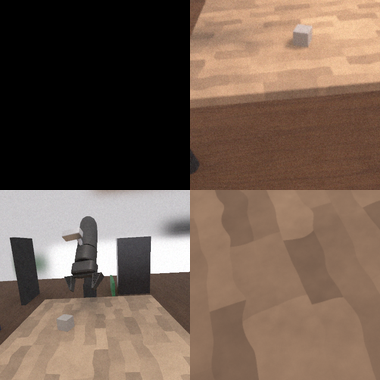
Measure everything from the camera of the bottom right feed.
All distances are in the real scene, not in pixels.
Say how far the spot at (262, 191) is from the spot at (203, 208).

The distance is about 3.4 inches.

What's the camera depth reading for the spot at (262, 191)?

Roughly 21.0 inches from the viewpoint.

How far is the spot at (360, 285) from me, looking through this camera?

Roughly 15.1 inches from the viewpoint.

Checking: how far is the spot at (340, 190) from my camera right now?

It's about 19.6 inches away.

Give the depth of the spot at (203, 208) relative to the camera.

About 21.2 inches.

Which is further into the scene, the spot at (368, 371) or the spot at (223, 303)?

The spot at (223, 303) is the more distant one.

